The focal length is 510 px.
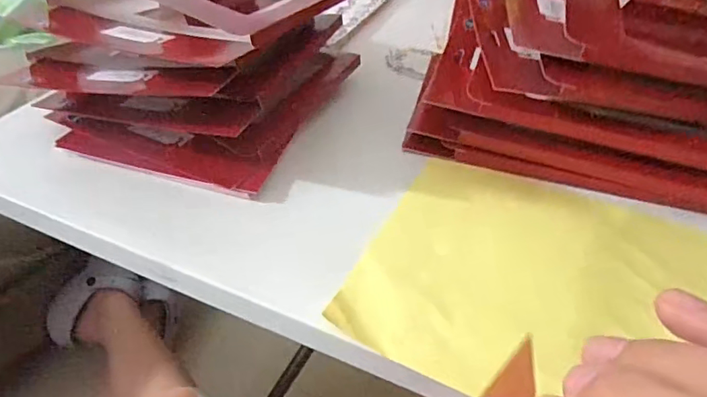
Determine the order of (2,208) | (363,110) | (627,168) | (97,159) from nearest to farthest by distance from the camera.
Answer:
(2,208) < (97,159) < (627,168) < (363,110)

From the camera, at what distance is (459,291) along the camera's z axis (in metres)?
0.322

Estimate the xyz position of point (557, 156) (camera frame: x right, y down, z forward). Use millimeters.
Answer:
(152, -30, 426)

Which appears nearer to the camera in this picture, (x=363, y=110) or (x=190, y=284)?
(x=190, y=284)

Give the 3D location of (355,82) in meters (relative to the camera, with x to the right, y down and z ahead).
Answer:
(-0.002, -0.115, 0.530)

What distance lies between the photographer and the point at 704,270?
14.18 inches

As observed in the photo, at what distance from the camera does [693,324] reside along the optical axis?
5.54 inches

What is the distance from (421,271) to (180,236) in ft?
0.518

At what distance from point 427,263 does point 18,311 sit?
617mm

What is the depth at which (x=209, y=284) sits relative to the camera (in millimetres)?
304

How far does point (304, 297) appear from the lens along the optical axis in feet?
0.979

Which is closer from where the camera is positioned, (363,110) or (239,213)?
(239,213)

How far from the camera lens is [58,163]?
37.0cm

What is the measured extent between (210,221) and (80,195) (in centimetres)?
10.1

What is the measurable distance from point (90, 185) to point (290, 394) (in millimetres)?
525

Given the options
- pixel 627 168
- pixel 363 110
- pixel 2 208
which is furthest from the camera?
pixel 363 110

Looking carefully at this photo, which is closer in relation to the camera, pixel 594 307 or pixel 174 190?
pixel 594 307

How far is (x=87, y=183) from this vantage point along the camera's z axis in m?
0.355

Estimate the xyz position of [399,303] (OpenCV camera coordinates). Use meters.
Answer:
(0.025, 0.063, 0.307)

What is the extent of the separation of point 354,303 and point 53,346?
2.037 ft

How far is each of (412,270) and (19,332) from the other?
2.039 ft

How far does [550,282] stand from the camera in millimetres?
337

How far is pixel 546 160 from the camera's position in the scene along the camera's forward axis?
1.402 feet
